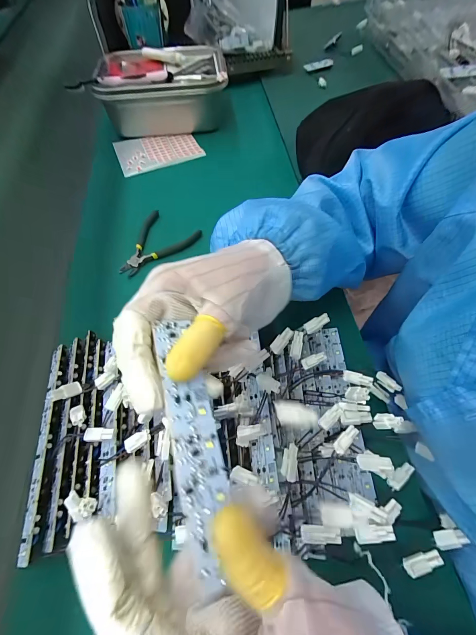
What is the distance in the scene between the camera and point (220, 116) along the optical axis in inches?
22.14

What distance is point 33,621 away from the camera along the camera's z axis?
1.096 feet

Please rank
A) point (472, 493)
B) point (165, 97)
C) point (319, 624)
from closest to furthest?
point (319, 624) → point (472, 493) → point (165, 97)

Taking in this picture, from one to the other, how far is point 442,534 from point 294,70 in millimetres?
877

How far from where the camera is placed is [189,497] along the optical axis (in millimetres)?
136

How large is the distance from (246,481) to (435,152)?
1.034 ft

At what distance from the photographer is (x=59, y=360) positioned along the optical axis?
1.056 feet

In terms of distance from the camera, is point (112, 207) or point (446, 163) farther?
point (112, 207)

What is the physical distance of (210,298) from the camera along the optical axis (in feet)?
0.56

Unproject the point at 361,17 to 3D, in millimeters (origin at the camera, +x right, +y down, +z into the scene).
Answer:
(323, -789, 783)

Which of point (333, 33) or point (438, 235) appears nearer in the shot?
point (438, 235)

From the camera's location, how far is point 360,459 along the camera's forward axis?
231 mm

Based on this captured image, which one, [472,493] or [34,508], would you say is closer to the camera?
[472,493]

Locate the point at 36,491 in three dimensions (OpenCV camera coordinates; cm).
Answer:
(-17.8, 15.4, 26.3)

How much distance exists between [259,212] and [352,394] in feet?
0.55

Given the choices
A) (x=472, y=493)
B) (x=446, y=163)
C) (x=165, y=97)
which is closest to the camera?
(x=472, y=493)

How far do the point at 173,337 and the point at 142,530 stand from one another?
0.09 metres

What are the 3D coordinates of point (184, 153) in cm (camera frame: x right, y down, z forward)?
(-10.1, -31.0, 56.4)

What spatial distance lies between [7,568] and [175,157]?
2.180ft

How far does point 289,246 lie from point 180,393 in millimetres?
133

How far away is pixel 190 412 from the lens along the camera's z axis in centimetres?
15.5

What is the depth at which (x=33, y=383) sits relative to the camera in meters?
0.50

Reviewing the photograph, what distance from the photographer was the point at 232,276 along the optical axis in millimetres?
184
